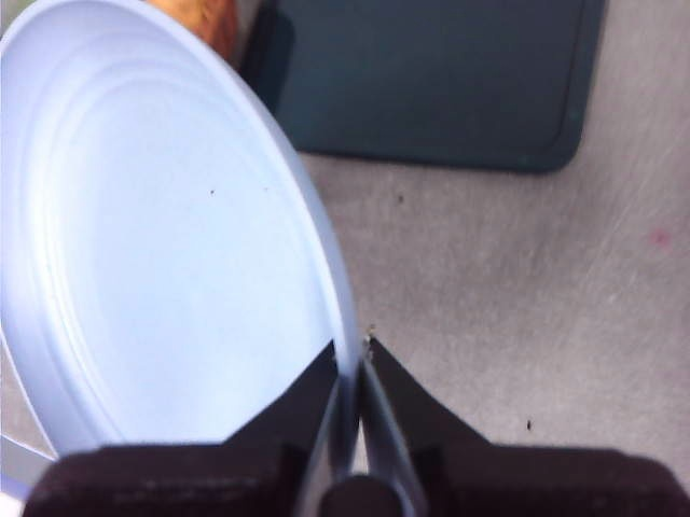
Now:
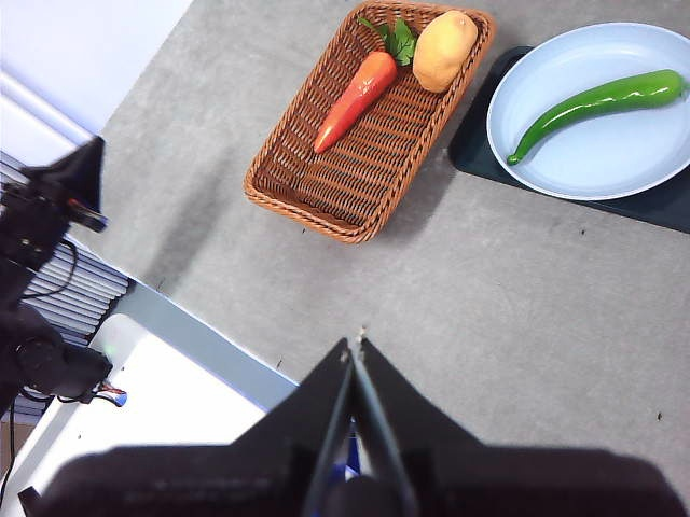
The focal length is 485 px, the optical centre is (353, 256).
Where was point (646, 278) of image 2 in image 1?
[482, 244]
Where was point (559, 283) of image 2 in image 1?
[385, 273]
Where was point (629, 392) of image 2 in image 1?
[488, 399]
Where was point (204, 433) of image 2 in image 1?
out of view
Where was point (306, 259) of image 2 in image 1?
hidden
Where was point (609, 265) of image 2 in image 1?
[438, 236]
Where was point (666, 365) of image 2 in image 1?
[525, 354]
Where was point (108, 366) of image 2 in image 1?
out of view
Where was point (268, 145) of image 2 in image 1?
out of view
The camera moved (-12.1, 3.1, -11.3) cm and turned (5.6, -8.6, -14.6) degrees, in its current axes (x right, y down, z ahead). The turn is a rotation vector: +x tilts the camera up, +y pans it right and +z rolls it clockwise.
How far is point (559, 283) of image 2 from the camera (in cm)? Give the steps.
In image 1: (385, 273)
Lens distortion: small
With the camera's turn undone = (385, 273) rotated by (-5.6, 8.6, 14.6) degrees = (448, 338)
Parallax in x = 448 - 559 = -111 px
Pixels from centre = 448 - 353 = 95 px
Depth = (focal length · move right - pixels from centre · move ahead) / parallax = (485 · (-12.1) - 95 · (-11.3)) / (-111) = (-5868.5 - (-1073.5)) / (-111) = -4795 / (-111) = 43.2 cm
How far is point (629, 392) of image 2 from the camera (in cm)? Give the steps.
In image 1: (488, 399)
Lens distortion: small
With the camera's turn undone = (488, 399) rotated by (-5.6, 8.6, 14.6) degrees = (525, 503)
Parallax in y = 503 - 392 = 111 px
Pixels from centre = 503 - 256 = 247 px
Depth = (focal length · move down - pixels from centre · move ahead) / parallax = (485 · 3.1 - 247 · (-11.3)) / 111 = (1503.5 - (-2791.1)) / 111 = 4294.6 / 111 = 38.7 cm
